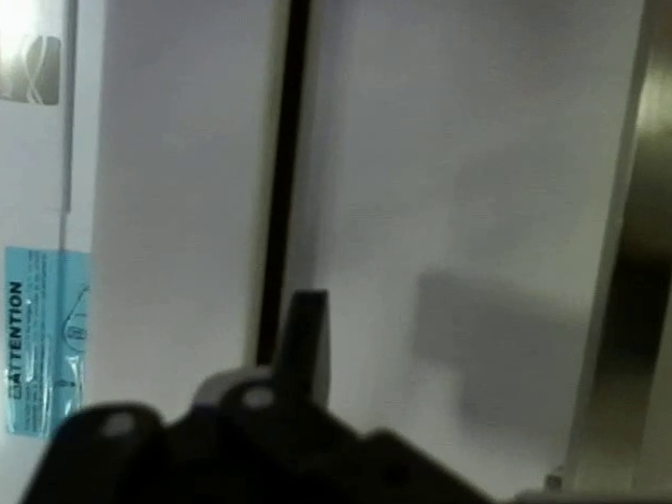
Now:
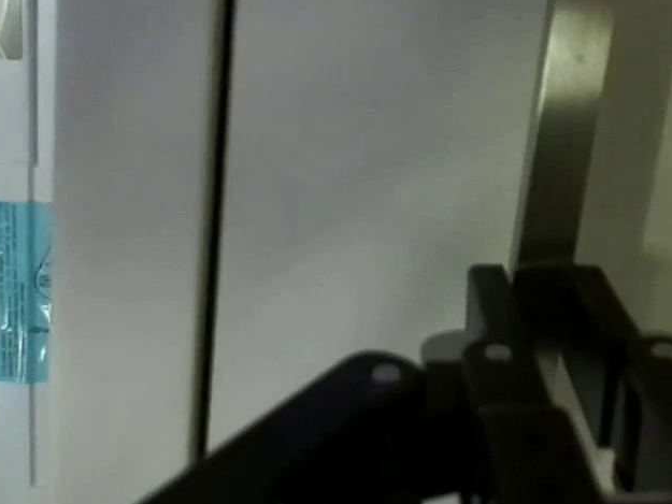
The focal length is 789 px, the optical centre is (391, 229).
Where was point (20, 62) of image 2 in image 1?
[57, 108]
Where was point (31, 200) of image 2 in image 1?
[63, 248]
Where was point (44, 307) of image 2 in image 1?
[71, 360]
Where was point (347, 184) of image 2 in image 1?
[411, 252]
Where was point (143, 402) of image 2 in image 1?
hidden
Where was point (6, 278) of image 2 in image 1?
[34, 329]
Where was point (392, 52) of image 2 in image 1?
[465, 109]
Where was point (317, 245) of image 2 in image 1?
[376, 319]
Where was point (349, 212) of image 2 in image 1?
[413, 283]
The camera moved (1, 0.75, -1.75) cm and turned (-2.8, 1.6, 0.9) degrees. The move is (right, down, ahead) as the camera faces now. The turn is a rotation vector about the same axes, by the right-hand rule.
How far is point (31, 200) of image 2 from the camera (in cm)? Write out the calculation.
Match in image 1: (63, 248)
Lens distortion: small
With the camera's turn undone = (63, 248) rotated by (2.8, -1.6, -0.9) degrees = (37, 215)
Disparity in y = 215 - 200 = 15 px
Pixels from centre = 215 - 229 = -14 px
Depth = (focal length * move down - pixels from centre * move ahead) / disparity = (789 * 0.75 - (-14) * (-1.75)) / 15 = (591.75 - 24.5) / 15 = 567.25 / 15 = 37.8 cm
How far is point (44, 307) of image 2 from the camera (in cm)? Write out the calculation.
Match in image 1: (71, 360)
Lens distortion: small
With the camera's turn undone = (71, 360) rotated by (2.8, -1.6, -0.9) degrees = (49, 327)
Disparity in y = 327 - 307 = 20 px
Pixels from centre = 327 - 229 = 98 px
Depth = (focal length * move down - pixels from centre * move ahead) / disparity = (789 * 0.75 - 98 * (-1.75)) / 20 = (591.75 - (-171.5)) / 20 = 763.25 / 20 = 38.2 cm
